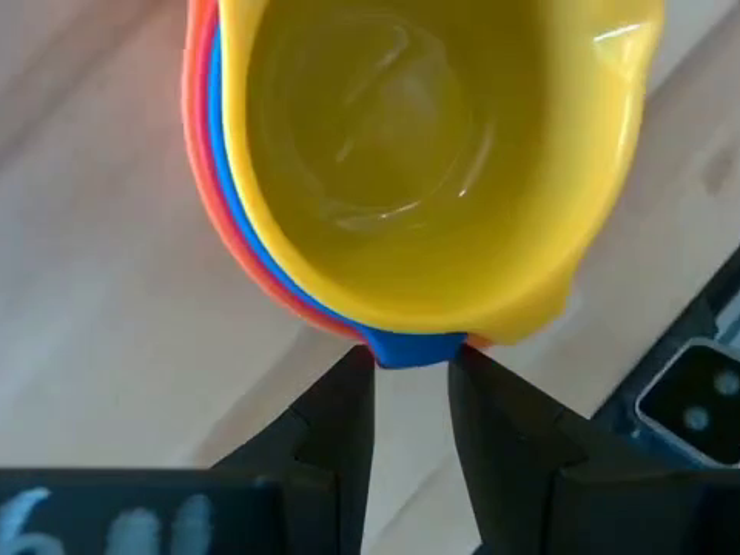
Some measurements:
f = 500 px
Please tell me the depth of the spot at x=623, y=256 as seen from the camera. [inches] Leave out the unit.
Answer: 7.7
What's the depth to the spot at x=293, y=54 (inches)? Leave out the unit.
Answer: 4.8
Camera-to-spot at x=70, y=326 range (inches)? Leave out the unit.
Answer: 5.0
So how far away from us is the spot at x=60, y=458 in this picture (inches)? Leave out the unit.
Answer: 5.4
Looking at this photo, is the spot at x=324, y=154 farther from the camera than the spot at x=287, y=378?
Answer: No.
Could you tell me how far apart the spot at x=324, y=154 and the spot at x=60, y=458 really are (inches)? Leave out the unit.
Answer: 4.3
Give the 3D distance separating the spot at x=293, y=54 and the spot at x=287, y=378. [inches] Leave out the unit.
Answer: 3.6
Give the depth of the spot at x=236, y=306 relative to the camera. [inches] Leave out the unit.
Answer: 5.6
